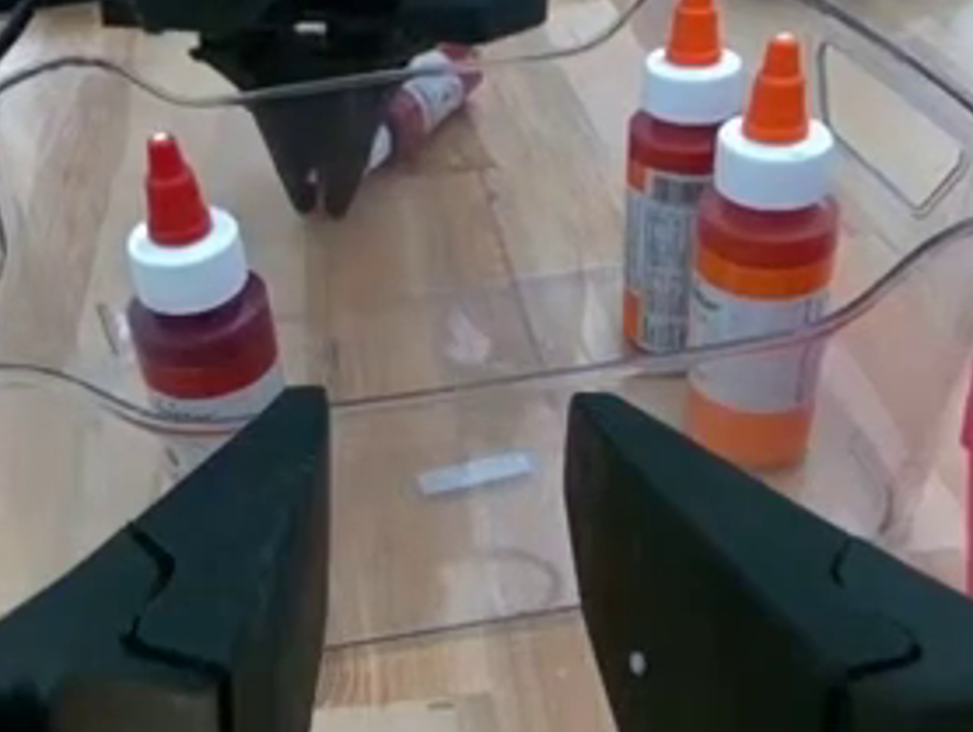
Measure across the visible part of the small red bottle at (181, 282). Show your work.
Actual size: about 2.6 cm
Endpoints: (134, 294), (246, 266)
Size in the image = sqrt((246 - 134)^2 + (294 - 266)^2) = 115 px
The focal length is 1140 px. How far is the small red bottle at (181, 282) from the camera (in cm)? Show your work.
Depth = focal length * actual size / size in the image = 1140 * 2.6 / 115 = 25.8 cm
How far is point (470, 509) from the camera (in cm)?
31.6
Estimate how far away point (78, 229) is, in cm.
48.6
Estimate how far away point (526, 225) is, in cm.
45.0
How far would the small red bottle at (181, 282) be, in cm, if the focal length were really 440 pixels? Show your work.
Depth = focal length * actual size / size in the image = 440 * 2.6 / 115 = 9.9 cm
